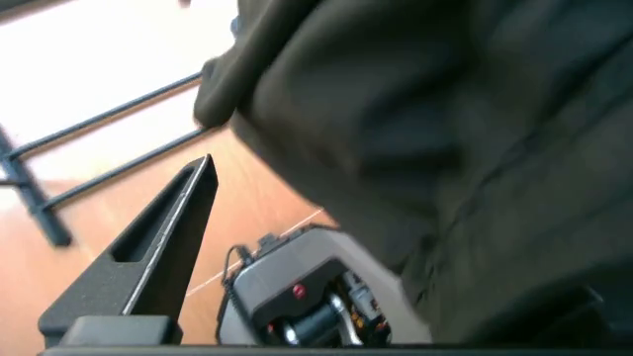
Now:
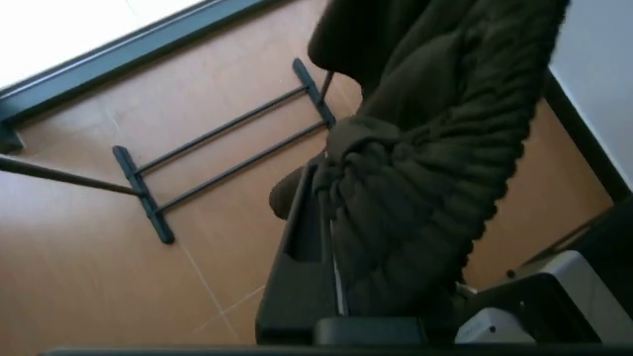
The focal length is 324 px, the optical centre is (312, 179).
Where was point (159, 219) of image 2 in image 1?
[49, 215]
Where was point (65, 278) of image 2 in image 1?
out of view
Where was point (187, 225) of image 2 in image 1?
[90, 222]
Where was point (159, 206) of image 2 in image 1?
[49, 199]
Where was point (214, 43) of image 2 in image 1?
out of view
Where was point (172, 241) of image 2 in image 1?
[68, 243]
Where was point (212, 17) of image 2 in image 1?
out of view
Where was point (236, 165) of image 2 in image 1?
[155, 148]
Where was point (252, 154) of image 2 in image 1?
[176, 134]
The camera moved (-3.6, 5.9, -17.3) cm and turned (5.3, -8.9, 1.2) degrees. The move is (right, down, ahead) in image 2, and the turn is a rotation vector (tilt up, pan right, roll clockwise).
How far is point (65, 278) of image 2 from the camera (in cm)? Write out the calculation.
In image 1: out of view, so can't triangulate
Depth ~ 108.9 cm
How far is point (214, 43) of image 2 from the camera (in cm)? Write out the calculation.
In image 1: out of view, so can't triangulate
Depth ~ 128.7 cm
